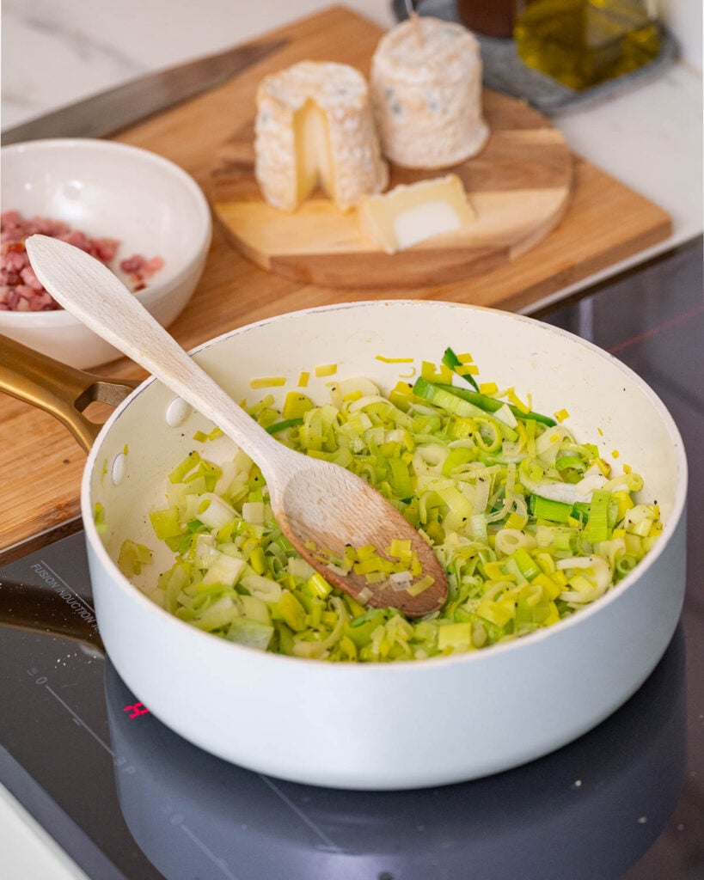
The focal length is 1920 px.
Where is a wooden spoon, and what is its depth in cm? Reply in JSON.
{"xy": [287, 471], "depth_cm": 81.8}
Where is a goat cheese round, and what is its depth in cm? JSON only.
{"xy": [429, 94], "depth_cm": 104.6}
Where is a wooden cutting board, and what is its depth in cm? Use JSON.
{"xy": [351, 259], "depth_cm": 101.7}
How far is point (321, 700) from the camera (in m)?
0.702
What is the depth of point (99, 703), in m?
0.799
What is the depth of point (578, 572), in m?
0.788
